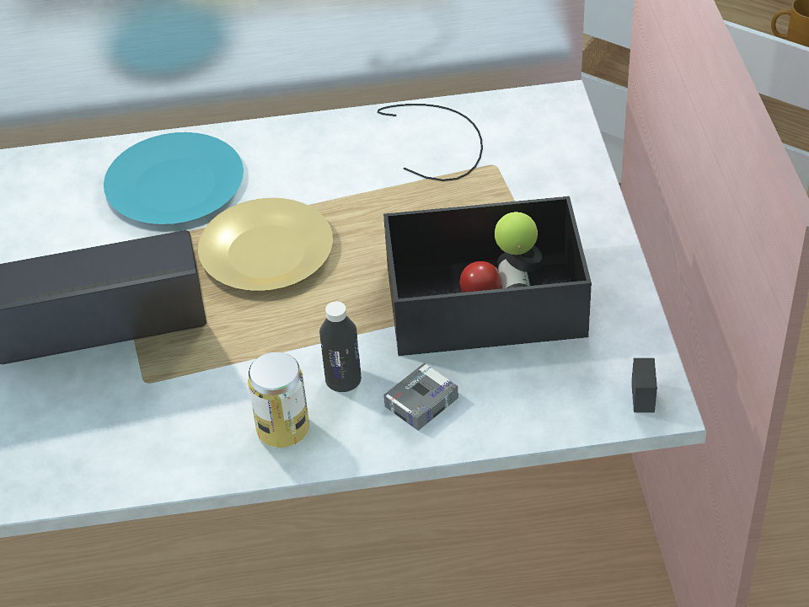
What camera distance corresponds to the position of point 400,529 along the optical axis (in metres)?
3.25

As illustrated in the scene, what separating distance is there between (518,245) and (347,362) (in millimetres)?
332

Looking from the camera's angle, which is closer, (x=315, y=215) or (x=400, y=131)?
(x=315, y=215)

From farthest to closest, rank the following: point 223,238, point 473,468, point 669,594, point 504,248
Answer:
point 669,594
point 223,238
point 504,248
point 473,468

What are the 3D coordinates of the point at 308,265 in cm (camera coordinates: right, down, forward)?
(-15.8, -6.2, 257.0)

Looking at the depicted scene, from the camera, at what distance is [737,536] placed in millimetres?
2560

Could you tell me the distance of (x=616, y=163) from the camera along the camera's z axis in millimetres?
3705

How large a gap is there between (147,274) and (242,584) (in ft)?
2.86

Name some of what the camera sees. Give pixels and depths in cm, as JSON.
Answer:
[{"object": "bottle", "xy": [340, 349], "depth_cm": 232.2}]

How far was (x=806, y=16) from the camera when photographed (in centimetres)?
331.1

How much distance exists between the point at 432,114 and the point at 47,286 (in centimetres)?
77.0

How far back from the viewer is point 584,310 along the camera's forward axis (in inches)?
94.60

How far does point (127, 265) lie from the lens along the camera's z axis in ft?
8.50

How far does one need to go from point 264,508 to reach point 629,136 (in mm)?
1096

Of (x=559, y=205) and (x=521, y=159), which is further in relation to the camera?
(x=521, y=159)

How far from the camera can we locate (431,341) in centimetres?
242.1

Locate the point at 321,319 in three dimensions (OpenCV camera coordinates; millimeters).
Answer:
(-133, 25, 2501)

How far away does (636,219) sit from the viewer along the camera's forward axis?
3018 millimetres
